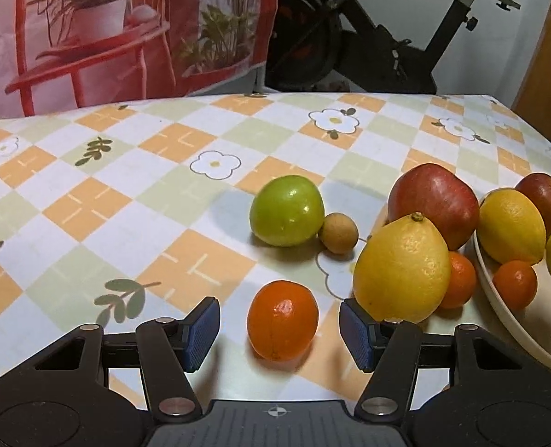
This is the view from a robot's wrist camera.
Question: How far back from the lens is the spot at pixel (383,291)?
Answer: approximately 17 centimetres

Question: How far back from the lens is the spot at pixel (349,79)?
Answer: approximately 134 centimetres

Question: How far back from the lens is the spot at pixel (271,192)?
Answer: approximately 21 centimetres

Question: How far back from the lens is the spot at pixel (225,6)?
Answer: approximately 88 centimetres

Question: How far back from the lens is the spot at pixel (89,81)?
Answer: approximately 64 centimetres

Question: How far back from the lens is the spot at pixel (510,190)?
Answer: approximately 22 centimetres

